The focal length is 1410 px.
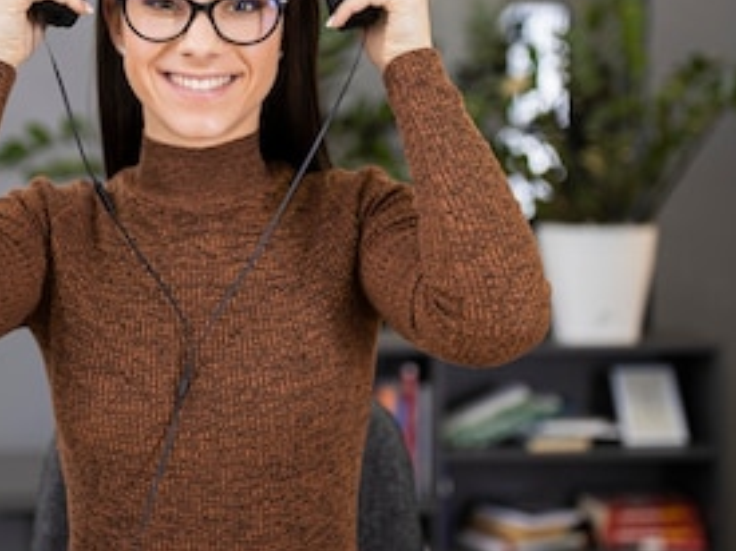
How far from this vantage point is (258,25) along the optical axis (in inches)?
53.6

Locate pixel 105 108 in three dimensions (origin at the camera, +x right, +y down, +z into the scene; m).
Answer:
(-0.29, -0.18, 1.53)

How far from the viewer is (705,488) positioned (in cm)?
337

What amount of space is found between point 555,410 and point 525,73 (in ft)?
2.52

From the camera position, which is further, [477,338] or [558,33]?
[558,33]

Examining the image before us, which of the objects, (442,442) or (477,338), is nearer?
(477,338)

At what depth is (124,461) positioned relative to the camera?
4.51 feet

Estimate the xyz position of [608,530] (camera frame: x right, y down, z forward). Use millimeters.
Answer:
(541, 577, 3321)

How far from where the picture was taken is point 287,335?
140 cm

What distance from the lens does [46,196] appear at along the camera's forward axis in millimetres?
1457

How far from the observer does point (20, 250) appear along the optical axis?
1390 mm

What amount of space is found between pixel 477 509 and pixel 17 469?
43.0 inches

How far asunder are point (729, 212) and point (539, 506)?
3.08ft

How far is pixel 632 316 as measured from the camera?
3217 mm

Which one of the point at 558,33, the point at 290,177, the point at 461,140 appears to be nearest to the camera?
the point at 461,140

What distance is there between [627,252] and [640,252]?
36 mm

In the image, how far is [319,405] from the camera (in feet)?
4.61

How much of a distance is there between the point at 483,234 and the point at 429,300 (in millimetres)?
93

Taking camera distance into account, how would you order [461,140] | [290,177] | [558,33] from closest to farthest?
[461,140], [290,177], [558,33]

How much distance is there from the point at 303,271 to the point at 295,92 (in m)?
0.21

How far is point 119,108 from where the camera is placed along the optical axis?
1530mm

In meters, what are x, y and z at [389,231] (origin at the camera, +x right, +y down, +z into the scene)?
(0.02, -0.04, 1.42)

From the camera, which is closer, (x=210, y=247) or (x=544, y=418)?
(x=210, y=247)
